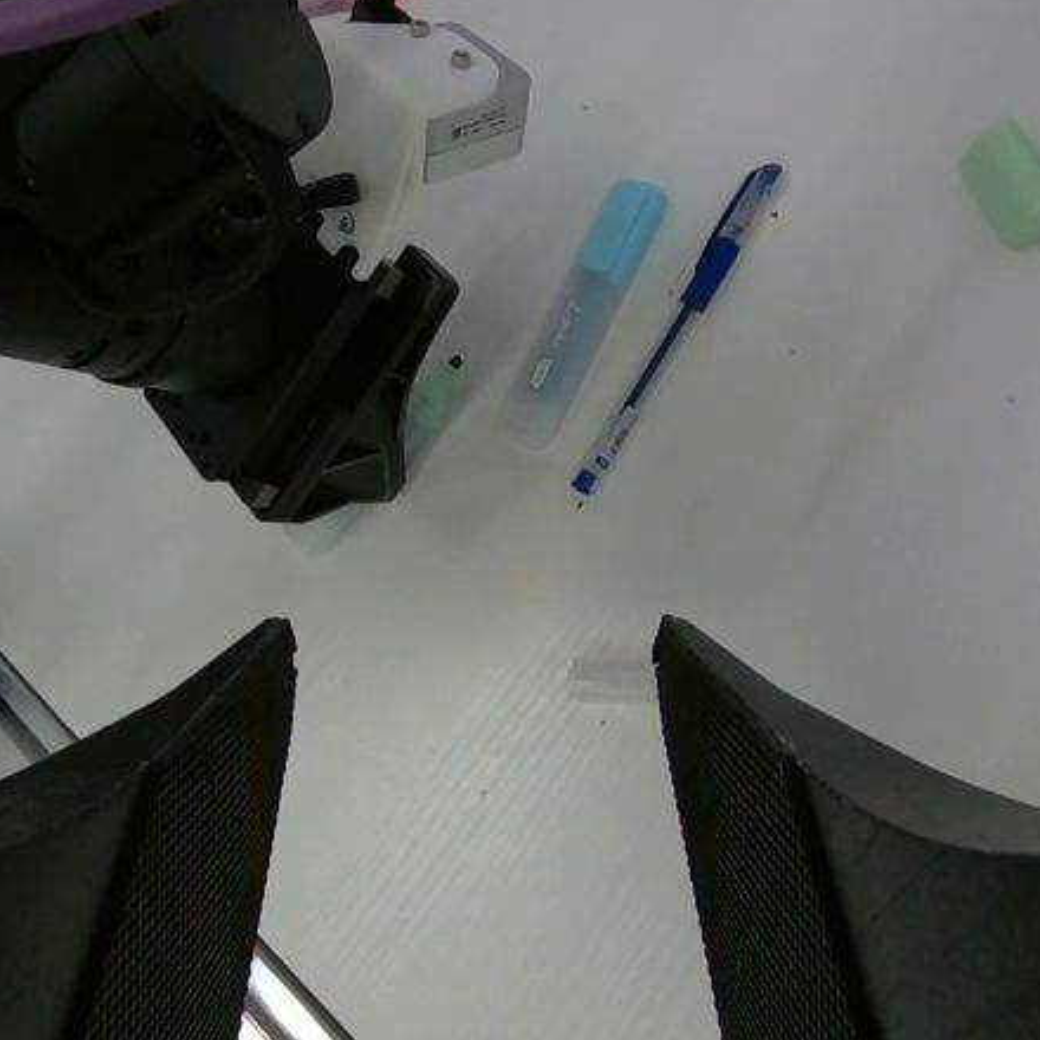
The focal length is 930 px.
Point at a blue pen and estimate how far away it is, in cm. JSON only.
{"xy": [729, 239], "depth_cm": 35.6}
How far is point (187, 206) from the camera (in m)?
0.19
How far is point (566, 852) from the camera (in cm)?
32.1
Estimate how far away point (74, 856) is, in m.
0.07
